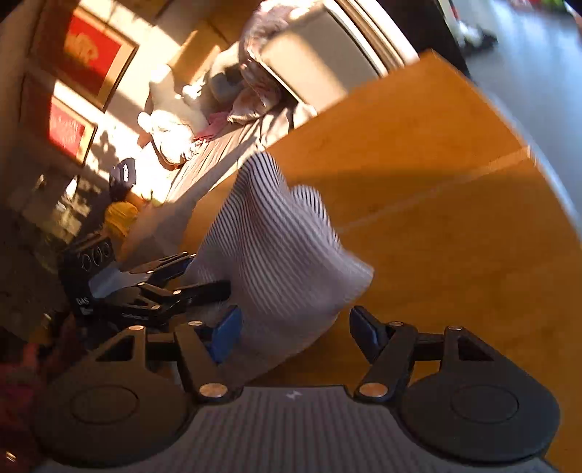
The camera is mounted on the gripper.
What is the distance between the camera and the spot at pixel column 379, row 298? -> Roughly 192 millimetres from the viewpoint.
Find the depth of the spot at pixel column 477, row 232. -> About 160 millimetres from the camera.
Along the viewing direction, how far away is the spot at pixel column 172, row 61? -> Around 1190 millimetres.
